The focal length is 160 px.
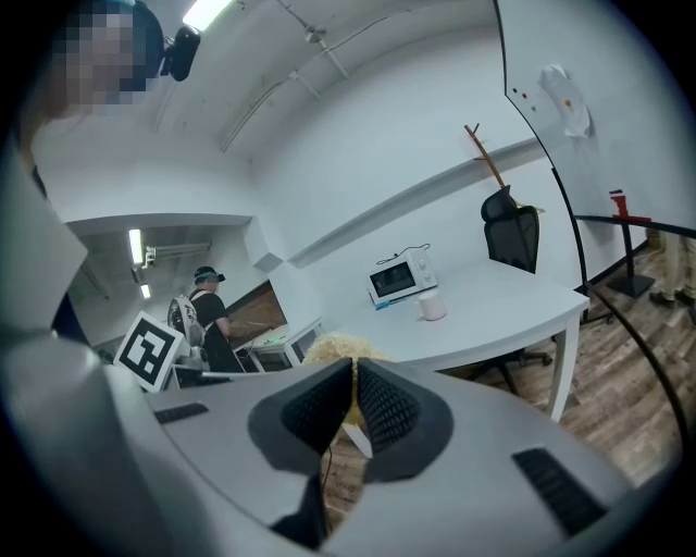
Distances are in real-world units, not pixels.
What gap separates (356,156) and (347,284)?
1239mm

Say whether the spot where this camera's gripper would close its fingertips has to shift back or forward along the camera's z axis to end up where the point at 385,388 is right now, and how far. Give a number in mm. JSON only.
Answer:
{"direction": "back", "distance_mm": 36}

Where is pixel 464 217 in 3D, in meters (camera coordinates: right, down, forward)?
(0.875, -0.464, 1.097)

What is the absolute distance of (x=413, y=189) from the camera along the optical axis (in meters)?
1.198

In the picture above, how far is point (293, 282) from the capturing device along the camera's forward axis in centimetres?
179.5

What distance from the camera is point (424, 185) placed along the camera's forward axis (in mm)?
1168

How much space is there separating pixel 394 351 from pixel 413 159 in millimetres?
1348

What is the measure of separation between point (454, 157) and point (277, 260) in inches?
77.53

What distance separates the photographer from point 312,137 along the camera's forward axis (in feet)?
4.612

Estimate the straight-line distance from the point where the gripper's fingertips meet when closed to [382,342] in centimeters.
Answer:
51.6

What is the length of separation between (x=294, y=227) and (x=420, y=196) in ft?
4.261

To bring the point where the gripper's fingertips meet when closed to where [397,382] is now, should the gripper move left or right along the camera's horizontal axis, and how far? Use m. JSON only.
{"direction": "right", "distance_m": 0.028}

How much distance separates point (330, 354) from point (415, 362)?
376 mm

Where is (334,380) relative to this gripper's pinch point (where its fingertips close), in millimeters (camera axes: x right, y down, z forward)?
(-4, 5, -25)

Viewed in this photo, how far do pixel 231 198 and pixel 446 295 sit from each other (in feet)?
7.249

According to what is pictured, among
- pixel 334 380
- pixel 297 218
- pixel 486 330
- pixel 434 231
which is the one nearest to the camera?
pixel 334 380

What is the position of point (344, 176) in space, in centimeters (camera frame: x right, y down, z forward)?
(-8.3, -90.7, 135.4)

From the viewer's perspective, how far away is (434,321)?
0.542 m

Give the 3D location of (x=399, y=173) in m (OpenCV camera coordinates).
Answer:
(0.369, -0.819, 1.152)

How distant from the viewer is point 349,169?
4.325 feet

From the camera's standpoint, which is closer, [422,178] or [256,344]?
[422,178]

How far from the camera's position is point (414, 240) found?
1.315 metres

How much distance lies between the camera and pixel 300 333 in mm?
1340

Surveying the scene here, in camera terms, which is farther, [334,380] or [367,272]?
[367,272]

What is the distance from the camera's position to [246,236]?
5.967ft

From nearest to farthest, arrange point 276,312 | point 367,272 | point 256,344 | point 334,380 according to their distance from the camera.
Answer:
point 334,380
point 367,272
point 256,344
point 276,312

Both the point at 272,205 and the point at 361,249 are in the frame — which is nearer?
the point at 361,249
